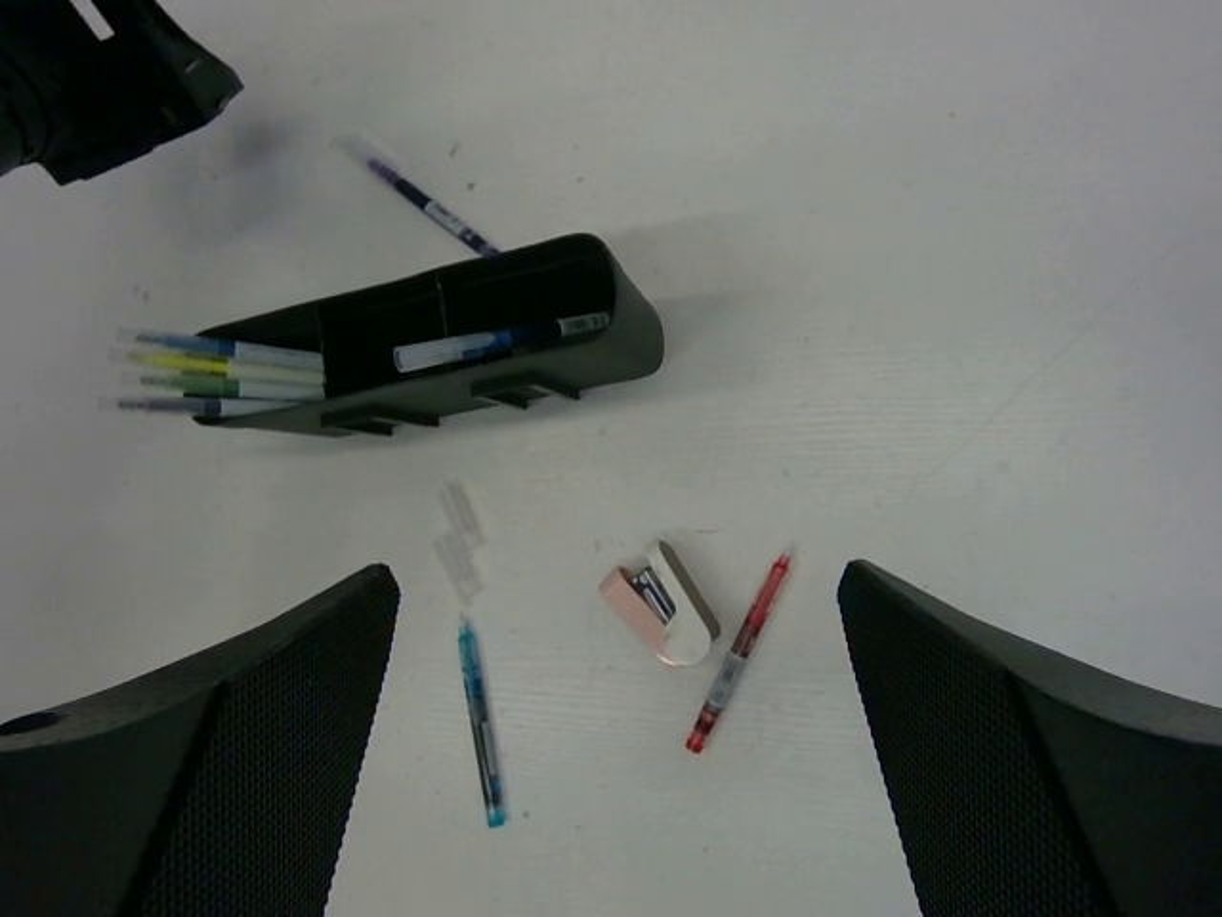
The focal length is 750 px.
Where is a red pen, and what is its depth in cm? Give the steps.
Location: (718, 696)
Endpoints: (692, 752), (789, 548)
Apparent size = √((789 − 692)² + (752 − 548)²) = 226 px
Physical size ≈ 12.0 cm
Distance from the camera = focal length × physical size ÷ apparent size = 750 × 12.0 ÷ 226 = 39.8 cm
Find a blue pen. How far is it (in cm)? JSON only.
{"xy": [468, 650], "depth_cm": 44.3}
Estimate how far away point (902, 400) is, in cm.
38.2
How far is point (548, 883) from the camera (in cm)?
42.5
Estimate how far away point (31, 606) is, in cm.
54.8
